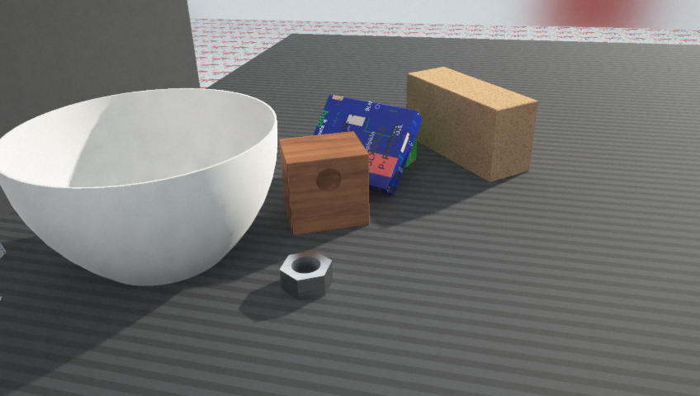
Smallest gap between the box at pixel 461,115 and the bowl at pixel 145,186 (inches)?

8 in

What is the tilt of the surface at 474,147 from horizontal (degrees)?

90 degrees

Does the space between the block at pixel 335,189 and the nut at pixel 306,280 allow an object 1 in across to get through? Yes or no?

yes

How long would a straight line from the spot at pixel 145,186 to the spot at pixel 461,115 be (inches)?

13 in

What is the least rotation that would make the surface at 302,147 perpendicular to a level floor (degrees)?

90 degrees

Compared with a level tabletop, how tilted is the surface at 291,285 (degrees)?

90 degrees

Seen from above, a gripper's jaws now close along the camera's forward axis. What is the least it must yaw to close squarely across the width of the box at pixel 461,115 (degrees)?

62 degrees

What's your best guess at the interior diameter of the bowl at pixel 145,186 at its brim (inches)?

7 in

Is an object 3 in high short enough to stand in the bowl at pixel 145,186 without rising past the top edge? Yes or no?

yes

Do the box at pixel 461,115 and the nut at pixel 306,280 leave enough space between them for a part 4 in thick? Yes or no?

yes

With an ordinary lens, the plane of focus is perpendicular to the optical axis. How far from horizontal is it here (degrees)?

62 degrees

